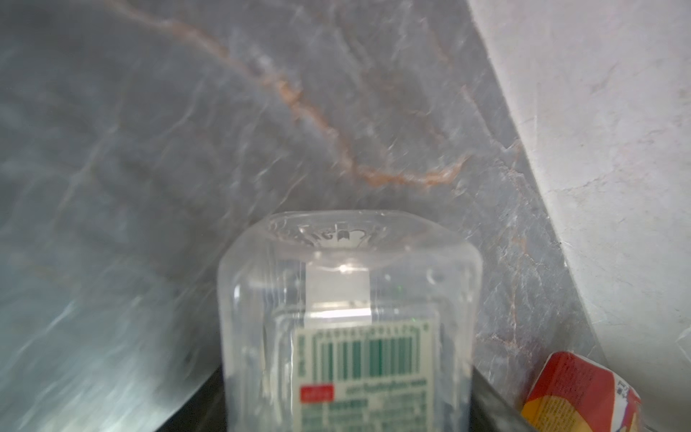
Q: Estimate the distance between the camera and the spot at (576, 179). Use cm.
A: 19.8 centimeters.
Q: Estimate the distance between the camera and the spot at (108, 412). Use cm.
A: 7.5 centimeters.
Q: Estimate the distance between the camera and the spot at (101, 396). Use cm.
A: 7.4 centimeters.
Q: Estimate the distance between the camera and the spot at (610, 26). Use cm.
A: 12.8 centimeters.
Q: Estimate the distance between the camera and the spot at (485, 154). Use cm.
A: 15.5 centimeters.
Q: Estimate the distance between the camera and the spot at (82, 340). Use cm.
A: 7.1 centimeters.
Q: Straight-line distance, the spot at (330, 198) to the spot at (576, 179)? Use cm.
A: 21.7 centimeters.
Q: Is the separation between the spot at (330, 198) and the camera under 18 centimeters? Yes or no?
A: Yes.
